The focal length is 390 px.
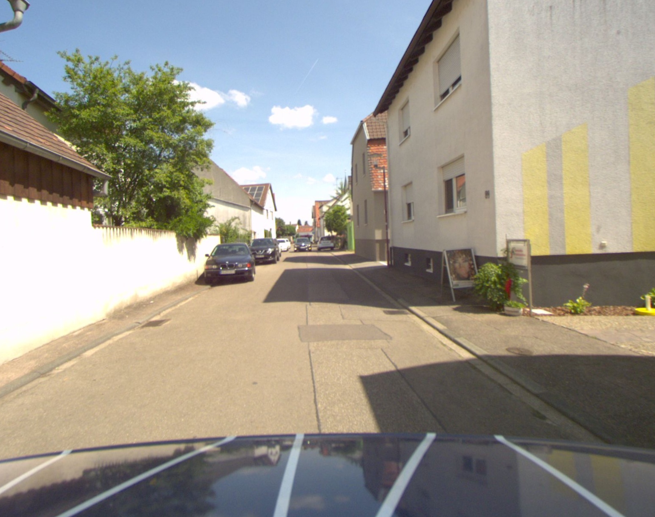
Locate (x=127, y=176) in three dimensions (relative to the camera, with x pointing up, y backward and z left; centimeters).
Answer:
(282, -1277, 693)

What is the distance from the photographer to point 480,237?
854 centimetres

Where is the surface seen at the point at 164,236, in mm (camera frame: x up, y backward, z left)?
(656, -11323, 4952)

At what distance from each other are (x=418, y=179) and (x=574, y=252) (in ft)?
19.2

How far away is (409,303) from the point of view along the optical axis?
968cm

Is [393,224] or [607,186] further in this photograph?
[393,224]

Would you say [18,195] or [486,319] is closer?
[18,195]

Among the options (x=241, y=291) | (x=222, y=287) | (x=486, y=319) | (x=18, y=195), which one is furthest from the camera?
(x=222, y=287)

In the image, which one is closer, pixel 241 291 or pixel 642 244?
pixel 642 244

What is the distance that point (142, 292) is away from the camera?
9621 mm

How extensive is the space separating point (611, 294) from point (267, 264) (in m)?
18.5

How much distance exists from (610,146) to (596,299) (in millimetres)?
2893

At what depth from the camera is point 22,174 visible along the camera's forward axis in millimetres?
5293

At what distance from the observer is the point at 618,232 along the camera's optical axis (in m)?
7.69

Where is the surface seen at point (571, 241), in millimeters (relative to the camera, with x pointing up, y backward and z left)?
(335, -7742, -4593)

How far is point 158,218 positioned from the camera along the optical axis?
12.5m

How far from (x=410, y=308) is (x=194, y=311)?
202 inches

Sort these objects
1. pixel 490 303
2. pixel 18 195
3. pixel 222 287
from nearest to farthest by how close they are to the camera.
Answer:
pixel 18 195
pixel 490 303
pixel 222 287

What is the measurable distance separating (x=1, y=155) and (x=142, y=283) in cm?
546

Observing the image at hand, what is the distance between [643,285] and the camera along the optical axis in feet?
25.4

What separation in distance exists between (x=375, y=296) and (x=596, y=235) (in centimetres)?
525

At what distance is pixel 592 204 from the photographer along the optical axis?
25.2 feet

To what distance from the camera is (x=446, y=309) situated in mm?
8609
